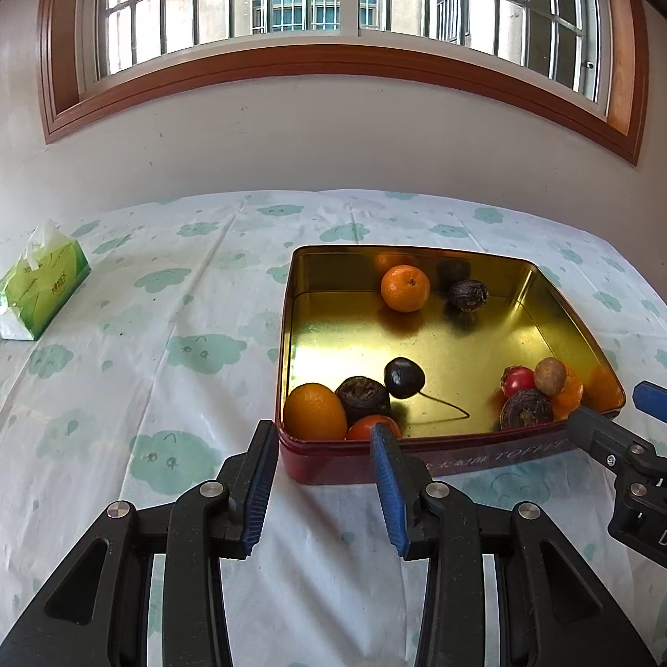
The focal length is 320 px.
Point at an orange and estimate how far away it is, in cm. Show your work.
Position in the image: (404, 286)
Endpoints: (380, 288), (430, 288)
Apparent span = 430 - 380 = 50 px
Actual span ~ 4.2 cm
Distance = focal length * actual span / apparent span = 320 * 4.2 / 50 = 26.9 cm
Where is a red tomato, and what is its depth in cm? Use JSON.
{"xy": [359, 431], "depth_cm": 16.2}
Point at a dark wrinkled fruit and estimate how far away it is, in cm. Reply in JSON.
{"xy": [527, 408], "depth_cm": 16.8}
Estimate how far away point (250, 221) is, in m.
0.404
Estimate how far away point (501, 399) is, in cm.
20.5
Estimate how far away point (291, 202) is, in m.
0.450
